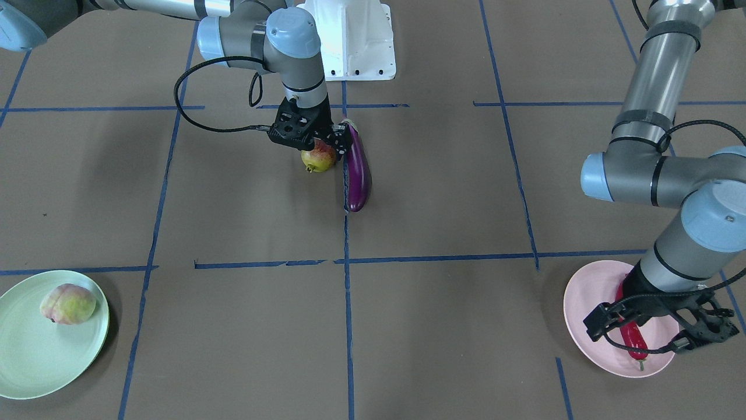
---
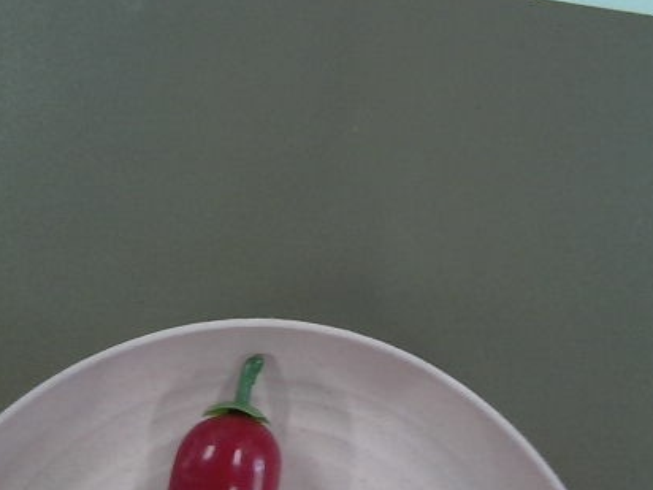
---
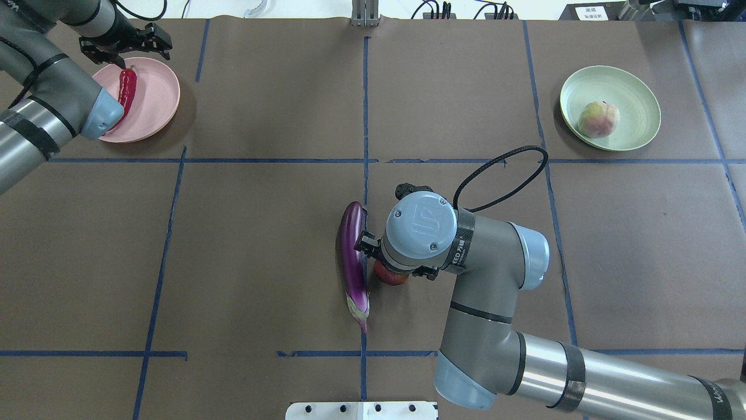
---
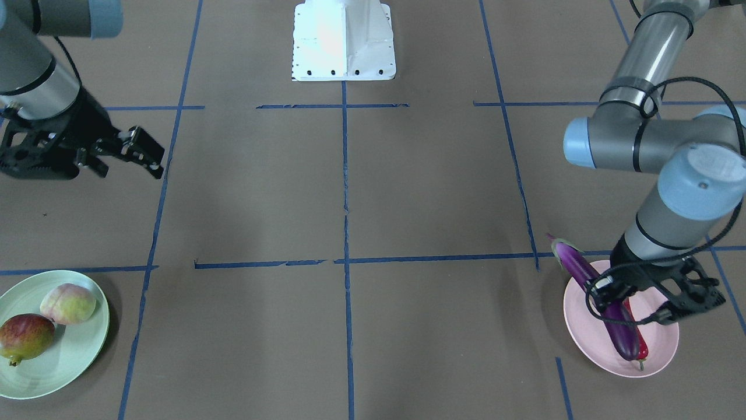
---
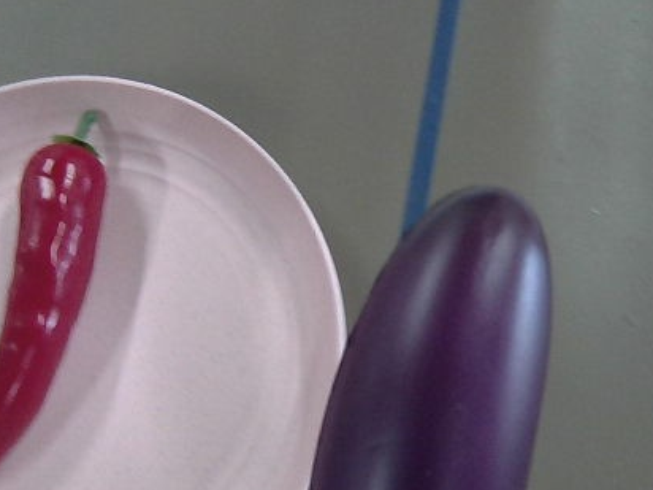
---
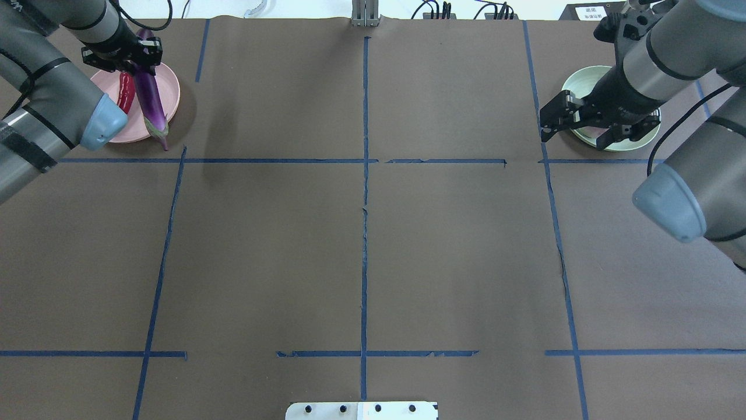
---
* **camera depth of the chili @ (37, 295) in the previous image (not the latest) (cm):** 30.2
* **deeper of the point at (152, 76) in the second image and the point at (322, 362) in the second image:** point at (152, 76) in the second image
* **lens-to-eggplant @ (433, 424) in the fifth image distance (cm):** 12.1
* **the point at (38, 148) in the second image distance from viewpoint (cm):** 28.6
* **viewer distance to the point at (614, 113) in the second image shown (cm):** 27.7
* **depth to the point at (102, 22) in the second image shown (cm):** 30.0
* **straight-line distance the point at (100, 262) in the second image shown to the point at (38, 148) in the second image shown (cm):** 5.3
